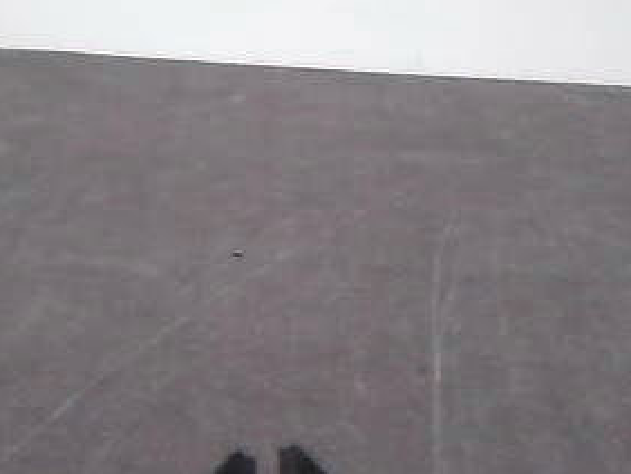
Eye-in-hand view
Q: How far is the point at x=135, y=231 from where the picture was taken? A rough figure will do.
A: around 48 cm
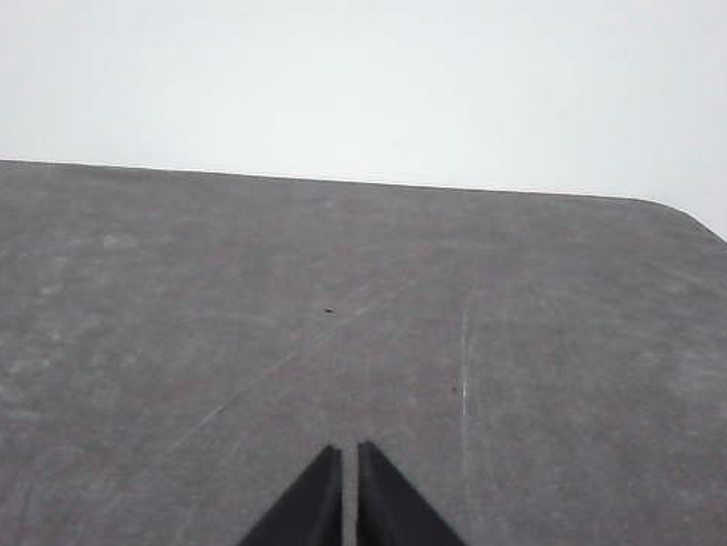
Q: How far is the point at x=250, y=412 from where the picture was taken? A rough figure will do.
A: around 36 cm
